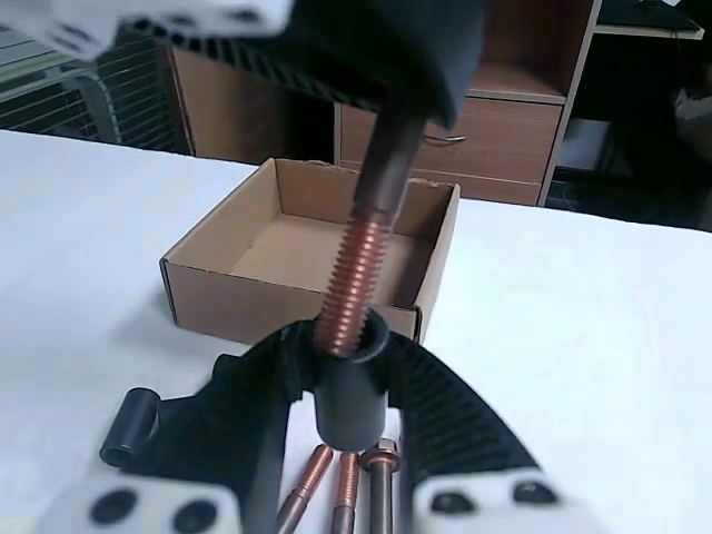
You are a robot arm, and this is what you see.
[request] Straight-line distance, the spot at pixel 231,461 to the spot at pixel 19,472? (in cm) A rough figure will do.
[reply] Straight line: 21 cm.
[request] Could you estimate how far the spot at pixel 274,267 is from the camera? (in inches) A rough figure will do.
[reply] Roughly 14 in.
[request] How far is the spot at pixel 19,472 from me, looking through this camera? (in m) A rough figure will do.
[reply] Around 0.23 m.
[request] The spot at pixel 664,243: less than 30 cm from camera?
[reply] nope
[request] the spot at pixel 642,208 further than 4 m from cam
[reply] nope
